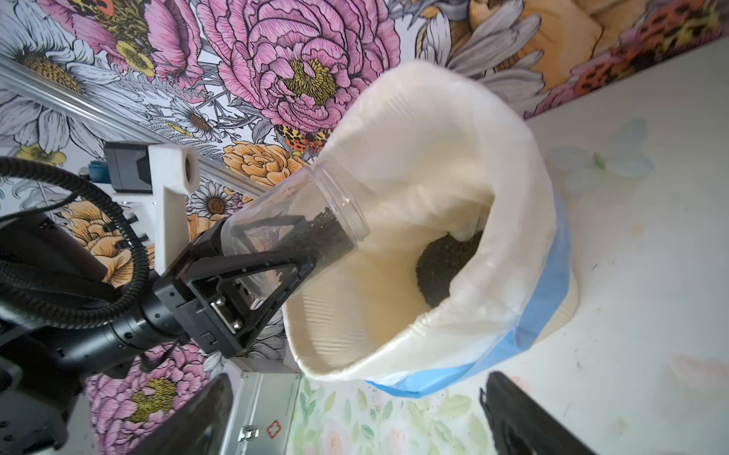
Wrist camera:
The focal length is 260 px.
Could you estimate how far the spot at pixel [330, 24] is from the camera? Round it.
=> Approx. 0.37 meters
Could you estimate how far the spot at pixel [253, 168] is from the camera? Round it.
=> Approx. 0.76 meters
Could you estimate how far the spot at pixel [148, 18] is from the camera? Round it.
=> Approx. 0.41 meters
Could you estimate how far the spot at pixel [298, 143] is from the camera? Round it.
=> Approx. 0.63 meters
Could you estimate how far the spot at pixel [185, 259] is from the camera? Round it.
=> Approx. 0.21 meters
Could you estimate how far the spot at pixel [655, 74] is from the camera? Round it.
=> Approx. 0.34 meters
